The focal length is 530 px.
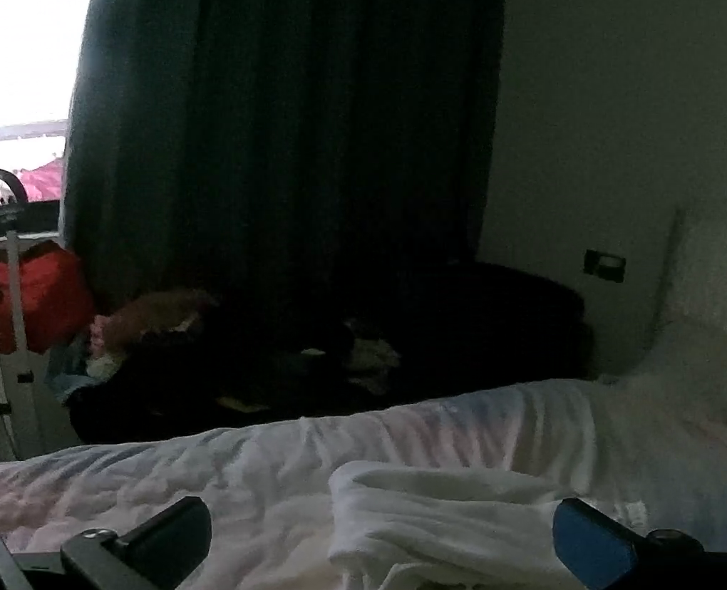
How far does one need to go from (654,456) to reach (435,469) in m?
0.466

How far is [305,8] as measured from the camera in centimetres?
165.8

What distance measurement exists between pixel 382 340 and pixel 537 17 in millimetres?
1415

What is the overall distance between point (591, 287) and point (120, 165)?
1587mm

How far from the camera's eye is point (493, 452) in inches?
32.28

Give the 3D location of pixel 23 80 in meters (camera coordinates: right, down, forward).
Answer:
(-1.191, -0.809, 1.492)

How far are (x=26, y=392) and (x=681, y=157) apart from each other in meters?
1.985

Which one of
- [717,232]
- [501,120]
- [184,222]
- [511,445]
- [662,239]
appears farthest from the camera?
[501,120]

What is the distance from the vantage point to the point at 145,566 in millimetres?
95

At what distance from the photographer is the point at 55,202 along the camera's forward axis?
151.2 centimetres

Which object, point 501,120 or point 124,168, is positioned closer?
point 124,168

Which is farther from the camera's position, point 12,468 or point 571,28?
point 571,28

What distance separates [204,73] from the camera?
1590mm

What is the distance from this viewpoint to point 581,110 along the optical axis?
66.20 inches

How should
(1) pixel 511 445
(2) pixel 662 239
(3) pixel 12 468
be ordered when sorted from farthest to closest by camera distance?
1. (2) pixel 662 239
2. (1) pixel 511 445
3. (3) pixel 12 468

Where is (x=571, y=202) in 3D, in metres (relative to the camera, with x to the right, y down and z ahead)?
(0.725, -0.344, 1.767)

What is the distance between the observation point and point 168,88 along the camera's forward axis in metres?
1.531

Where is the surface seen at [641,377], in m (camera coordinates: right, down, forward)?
(0.654, 0.177, 1.122)

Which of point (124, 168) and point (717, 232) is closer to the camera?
point (717, 232)

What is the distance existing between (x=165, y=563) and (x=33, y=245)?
4.752 feet

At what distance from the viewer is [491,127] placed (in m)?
2.115

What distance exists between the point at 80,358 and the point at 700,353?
1.708 metres

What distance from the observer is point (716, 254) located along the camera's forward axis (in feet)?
3.900
